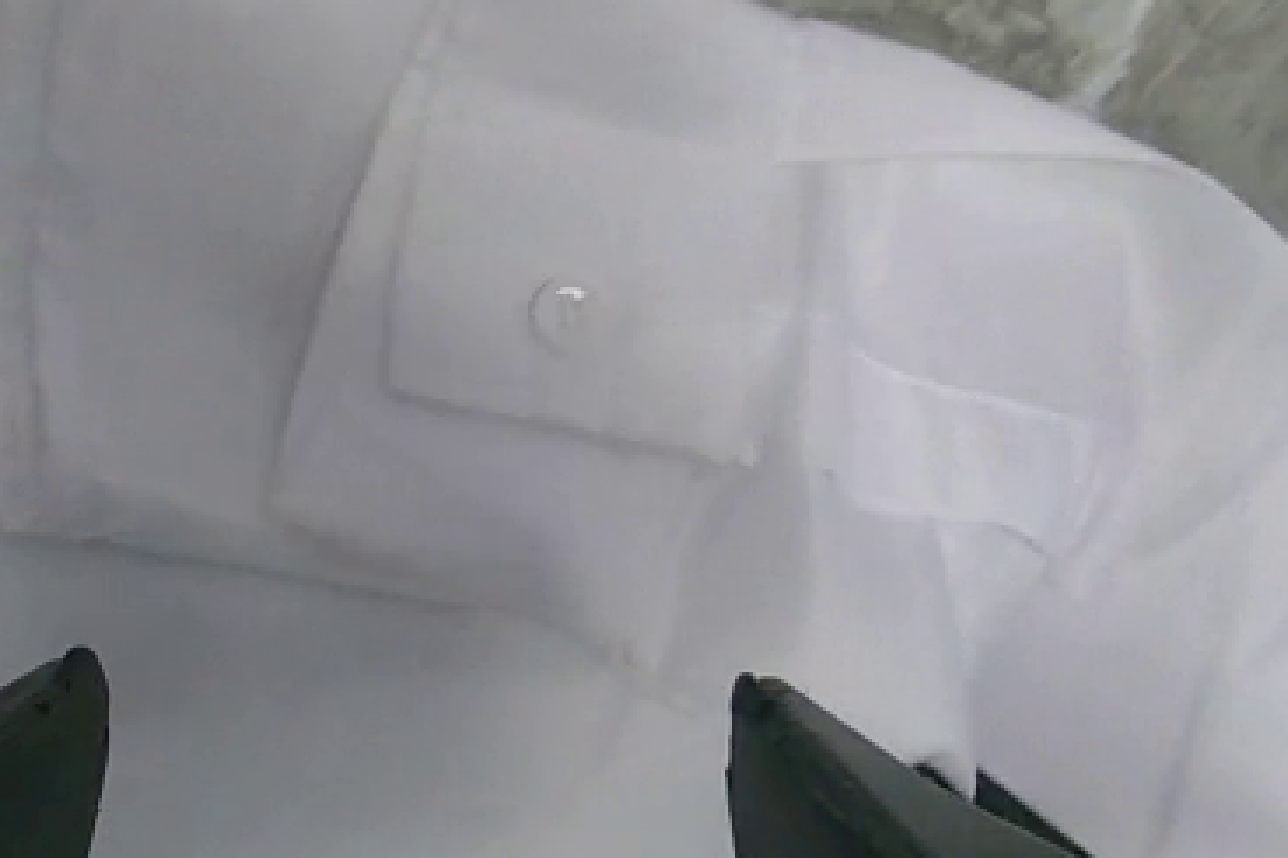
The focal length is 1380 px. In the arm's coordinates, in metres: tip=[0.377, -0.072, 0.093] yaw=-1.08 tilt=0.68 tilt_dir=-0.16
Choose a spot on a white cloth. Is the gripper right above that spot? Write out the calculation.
White cloth: pixel (337, 225)
Spot straight below the gripper: (223, 492)
Error right in the image ~ 0.020 m
Error up in the image ~ 0.040 m
Image right, in the arm's axes = (cos(yaw), sin(yaw)) = (cos(-1.08), sin(-1.08)) = (0.471, -0.882)
Image up, in the arm's axes = (-sin(yaw), cos(yaw)) = (0.882, 0.471)
Move = error right * image right + error up * image up = 0.020 * (0.471, -0.882) + 0.040 * (0.882, 0.471) = (0.045, 0.001) m
Goal = tip + move = (0.377, -0.072) + (0.045, 0.001) = (0.422, -0.071) m
Distance to move = sqrt(0.045**2 + 0.001**2) = 0.045 m
Lined up (within 0.02 m)? 0.045 >= 0.02, so no
